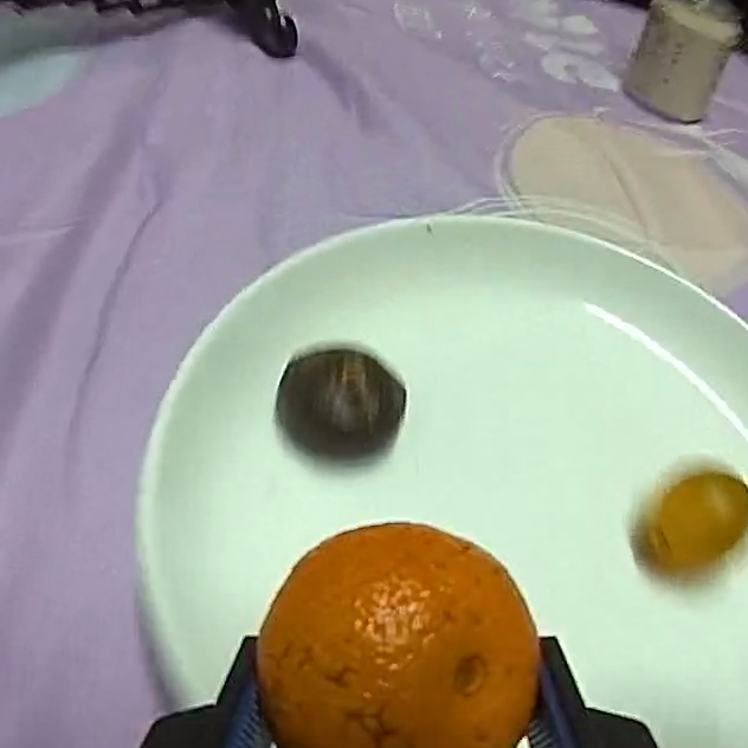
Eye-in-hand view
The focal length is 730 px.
- which way does the small dark fruit near (341,407) need to move to get to the small orange fruit near (696,526)? left or right?
- Right
- Is the width of the small dark fruit near (341,407) under 2 cm? True or false?
- False
- Considering only the vertical axis of the image, is the small orange fruit near (696,526) down or up from the small dark fruit near (341,407)?
- Down
